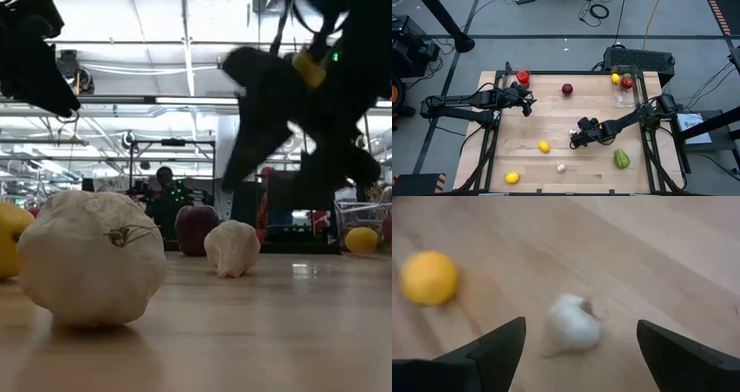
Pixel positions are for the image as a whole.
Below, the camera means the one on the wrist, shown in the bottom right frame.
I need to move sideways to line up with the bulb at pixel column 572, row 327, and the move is 0.7 cm to the left.
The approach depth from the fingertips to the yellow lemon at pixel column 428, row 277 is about 8.7 cm.
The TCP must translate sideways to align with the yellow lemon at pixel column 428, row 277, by 16.1 cm to the left.
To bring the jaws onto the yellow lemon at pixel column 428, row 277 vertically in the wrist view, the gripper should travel 0.6 cm up.
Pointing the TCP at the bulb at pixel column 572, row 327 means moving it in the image down.
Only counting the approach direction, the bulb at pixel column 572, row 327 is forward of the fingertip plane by 2.5 cm.
